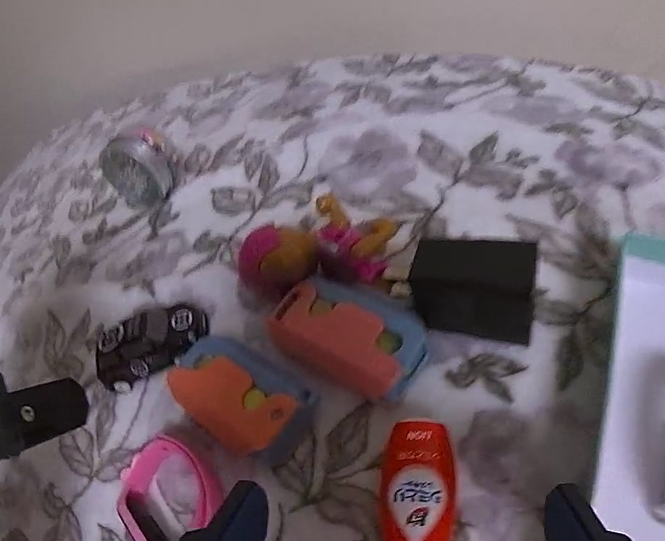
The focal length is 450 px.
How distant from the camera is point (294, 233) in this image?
0.219 meters

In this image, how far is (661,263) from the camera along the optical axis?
0.548ft

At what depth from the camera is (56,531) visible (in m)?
0.186

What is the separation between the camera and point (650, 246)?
0.544 feet

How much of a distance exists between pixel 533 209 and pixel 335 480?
0.577ft

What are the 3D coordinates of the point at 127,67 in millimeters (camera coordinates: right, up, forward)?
(-305, 310, 559)

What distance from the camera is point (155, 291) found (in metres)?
0.263

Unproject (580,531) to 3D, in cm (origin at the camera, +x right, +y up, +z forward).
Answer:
(5.3, -5.4, 7.2)

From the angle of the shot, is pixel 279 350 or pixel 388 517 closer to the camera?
pixel 388 517

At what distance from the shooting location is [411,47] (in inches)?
15.86

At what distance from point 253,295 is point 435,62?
0.279 m

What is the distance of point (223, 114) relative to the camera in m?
0.420

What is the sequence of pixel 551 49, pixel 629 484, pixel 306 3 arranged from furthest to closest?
pixel 306 3 → pixel 551 49 → pixel 629 484

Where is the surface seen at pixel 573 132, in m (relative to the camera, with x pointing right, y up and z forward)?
(0.159, 0.104, 0.266)

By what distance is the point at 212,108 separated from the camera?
0.439m

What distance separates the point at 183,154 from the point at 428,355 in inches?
12.06

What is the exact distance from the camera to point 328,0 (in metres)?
0.401

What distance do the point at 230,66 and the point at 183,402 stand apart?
0.441 meters

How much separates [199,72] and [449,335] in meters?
0.495

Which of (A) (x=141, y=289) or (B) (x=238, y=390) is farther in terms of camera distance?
(A) (x=141, y=289)

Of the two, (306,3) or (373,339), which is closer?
(373,339)

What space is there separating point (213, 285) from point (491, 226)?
0.159 metres

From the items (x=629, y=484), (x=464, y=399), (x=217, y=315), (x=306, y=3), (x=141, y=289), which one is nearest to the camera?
(x=629, y=484)
